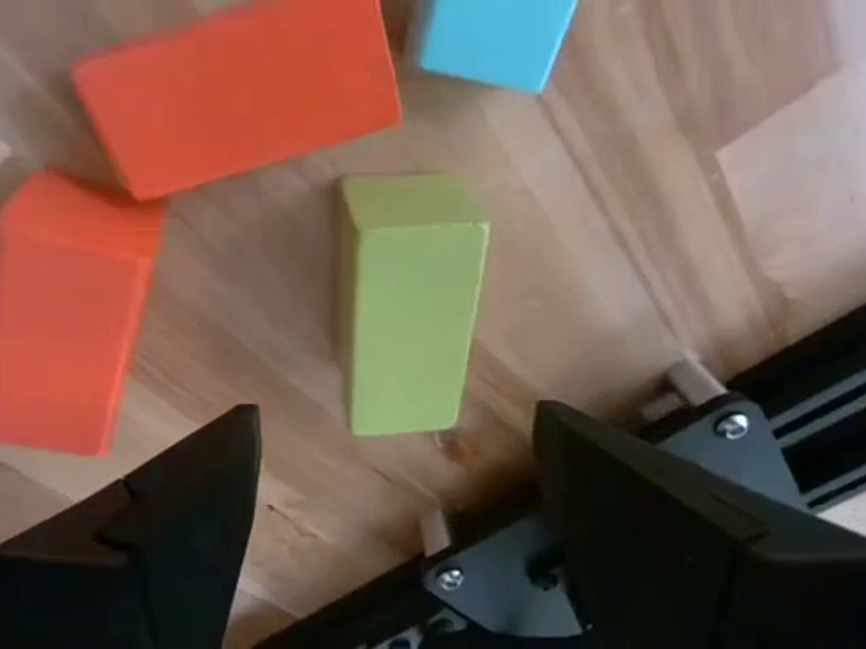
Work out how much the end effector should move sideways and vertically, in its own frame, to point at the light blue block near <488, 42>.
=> Right by 1.7 centimeters, then up by 6.8 centimeters.
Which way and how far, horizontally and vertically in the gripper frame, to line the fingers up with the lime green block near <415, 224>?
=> Right by 0.3 centimeters, then up by 3.2 centimeters.
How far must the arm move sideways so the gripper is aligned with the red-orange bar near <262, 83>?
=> Left by 2.8 centimeters.
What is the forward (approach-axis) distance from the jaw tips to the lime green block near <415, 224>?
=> ~2.6 centimeters.
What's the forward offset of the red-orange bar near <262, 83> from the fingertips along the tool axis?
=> ~2.9 centimeters.
